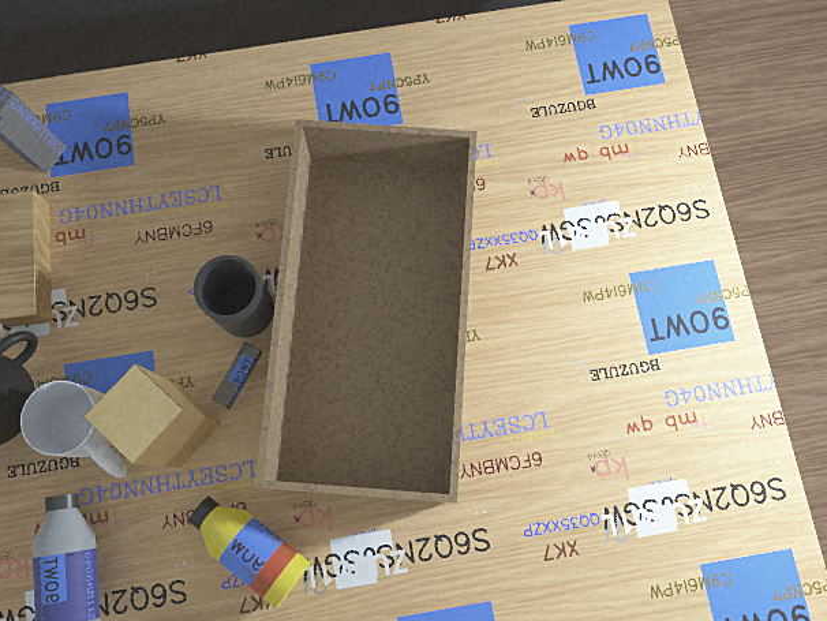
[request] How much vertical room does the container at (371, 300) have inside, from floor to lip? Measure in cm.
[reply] 7.7
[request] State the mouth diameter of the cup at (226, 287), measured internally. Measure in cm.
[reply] 5.5
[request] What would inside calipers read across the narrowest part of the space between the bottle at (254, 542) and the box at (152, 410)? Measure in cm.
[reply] 4.6
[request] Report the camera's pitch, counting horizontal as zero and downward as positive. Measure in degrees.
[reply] 76
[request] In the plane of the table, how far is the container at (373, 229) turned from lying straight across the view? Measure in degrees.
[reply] 86
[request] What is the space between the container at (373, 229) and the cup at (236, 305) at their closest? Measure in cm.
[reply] 1.5
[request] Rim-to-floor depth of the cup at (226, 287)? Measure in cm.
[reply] 8.6
